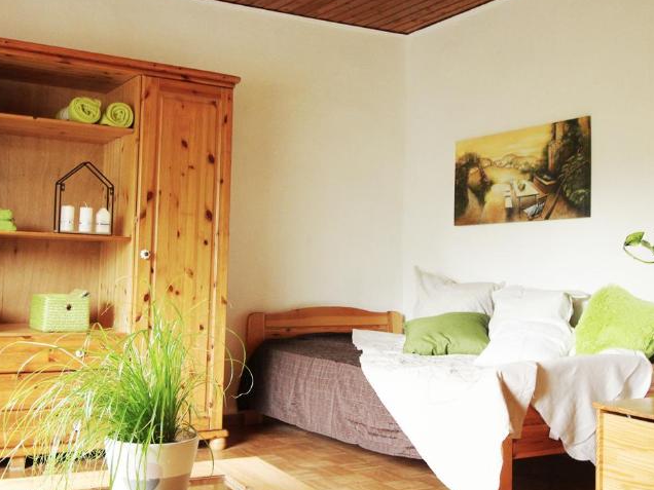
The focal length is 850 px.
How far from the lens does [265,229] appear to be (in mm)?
5098

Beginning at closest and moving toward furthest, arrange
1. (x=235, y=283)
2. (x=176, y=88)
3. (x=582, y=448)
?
(x=582, y=448), (x=176, y=88), (x=235, y=283)

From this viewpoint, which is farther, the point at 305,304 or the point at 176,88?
the point at 305,304

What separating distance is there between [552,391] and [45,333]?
225 cm

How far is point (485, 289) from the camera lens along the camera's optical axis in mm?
4689

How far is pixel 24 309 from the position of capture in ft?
14.3

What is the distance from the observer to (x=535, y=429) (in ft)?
10.9

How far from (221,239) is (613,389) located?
2003 mm

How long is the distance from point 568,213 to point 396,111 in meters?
1.63

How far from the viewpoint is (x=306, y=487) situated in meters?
2.14

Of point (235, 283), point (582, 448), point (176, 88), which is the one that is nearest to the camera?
point (582, 448)

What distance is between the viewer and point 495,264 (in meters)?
4.85

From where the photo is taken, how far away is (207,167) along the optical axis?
14.1ft

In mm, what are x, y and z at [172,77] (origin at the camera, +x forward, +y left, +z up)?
(4216, 770, 834)

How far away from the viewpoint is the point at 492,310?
462 centimetres

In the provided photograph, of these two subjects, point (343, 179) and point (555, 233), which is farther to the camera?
point (343, 179)

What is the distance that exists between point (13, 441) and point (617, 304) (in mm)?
2780

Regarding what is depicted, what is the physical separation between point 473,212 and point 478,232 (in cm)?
13

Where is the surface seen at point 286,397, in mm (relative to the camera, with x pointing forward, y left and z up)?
(4546, 216, -808)

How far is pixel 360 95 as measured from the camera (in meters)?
5.45

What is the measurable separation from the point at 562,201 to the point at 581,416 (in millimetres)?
1379

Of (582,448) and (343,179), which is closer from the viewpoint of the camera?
(582,448)

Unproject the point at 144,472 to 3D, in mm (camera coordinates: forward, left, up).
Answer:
(1781, 379, -471)
